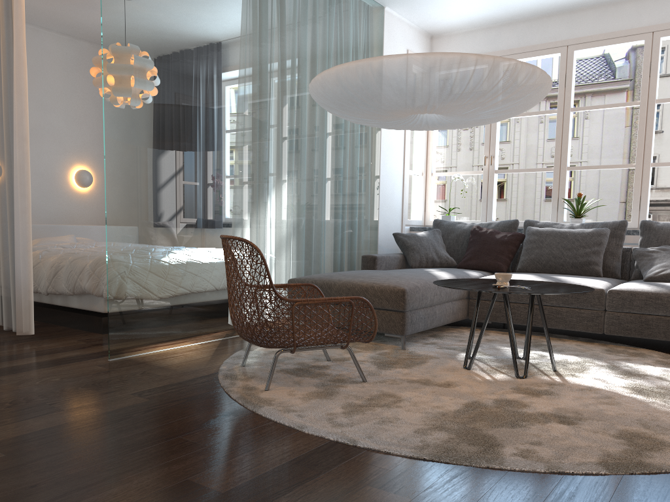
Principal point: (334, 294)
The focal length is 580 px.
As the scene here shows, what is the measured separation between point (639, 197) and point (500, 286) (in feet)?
9.33

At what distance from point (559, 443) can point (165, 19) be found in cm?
307

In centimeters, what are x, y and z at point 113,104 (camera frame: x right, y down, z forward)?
(-120, -103, 314)

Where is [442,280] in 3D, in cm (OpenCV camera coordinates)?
(63, -8, 338)

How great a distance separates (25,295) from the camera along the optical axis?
143 inches

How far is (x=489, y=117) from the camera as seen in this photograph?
3.52 meters

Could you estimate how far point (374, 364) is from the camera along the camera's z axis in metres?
3.23

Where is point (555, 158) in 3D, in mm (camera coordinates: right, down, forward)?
(2064, -1272, 5407)

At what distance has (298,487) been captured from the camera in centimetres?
169

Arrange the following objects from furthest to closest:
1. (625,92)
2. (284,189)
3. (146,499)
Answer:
1. (625,92)
2. (284,189)
3. (146,499)

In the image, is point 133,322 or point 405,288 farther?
point 405,288

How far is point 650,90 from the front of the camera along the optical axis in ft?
16.1

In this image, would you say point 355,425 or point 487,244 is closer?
point 355,425

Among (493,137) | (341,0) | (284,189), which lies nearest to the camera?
(284,189)

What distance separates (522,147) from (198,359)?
62.6m

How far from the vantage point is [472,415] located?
237 cm

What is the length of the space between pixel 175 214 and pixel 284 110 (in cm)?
129

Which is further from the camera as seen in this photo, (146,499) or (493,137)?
(493,137)

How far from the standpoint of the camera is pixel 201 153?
366 centimetres

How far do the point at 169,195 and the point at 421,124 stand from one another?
168 centimetres

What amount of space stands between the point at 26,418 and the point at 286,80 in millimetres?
3003

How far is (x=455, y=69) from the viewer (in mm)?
2917

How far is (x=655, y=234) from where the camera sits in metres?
4.42
